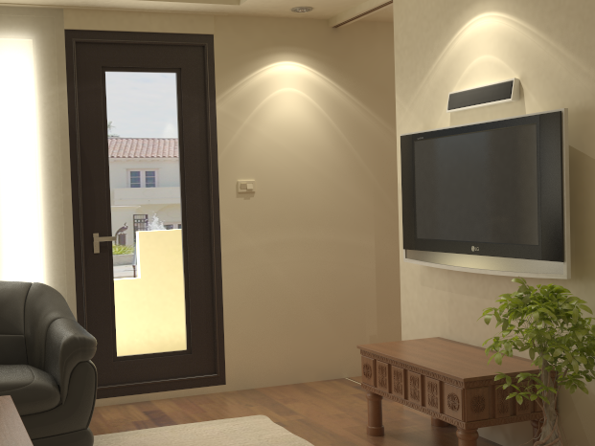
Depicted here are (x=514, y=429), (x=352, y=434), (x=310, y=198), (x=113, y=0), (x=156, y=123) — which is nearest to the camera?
(x=514, y=429)

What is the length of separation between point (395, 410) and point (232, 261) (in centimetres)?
150

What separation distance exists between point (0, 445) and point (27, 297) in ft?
7.01

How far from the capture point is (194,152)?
5778mm

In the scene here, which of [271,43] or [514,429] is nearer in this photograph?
[514,429]

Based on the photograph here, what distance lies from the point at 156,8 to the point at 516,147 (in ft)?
8.57

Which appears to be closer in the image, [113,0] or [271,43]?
[113,0]

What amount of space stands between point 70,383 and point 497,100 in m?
2.64

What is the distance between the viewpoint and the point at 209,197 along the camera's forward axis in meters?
5.82

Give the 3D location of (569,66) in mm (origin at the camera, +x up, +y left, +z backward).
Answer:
(710, -1229, -3969)

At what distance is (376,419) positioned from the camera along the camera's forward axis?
4.73 m

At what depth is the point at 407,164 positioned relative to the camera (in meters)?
5.03

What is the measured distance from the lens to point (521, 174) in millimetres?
4118

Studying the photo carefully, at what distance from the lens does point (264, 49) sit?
596 cm

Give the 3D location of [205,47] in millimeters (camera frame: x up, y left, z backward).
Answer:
(1196, 627, -5774)

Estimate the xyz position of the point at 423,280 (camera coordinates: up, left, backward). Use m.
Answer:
(-0.35, -0.75, -5.14)

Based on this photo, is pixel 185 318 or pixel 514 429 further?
pixel 185 318

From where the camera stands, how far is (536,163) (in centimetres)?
402

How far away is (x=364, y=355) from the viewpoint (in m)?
4.74

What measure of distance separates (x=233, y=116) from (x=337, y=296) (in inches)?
59.5

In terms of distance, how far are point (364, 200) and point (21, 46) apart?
2.63 metres

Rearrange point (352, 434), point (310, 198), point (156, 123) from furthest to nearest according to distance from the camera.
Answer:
point (310, 198) > point (156, 123) > point (352, 434)

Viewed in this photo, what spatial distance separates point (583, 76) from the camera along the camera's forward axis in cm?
390
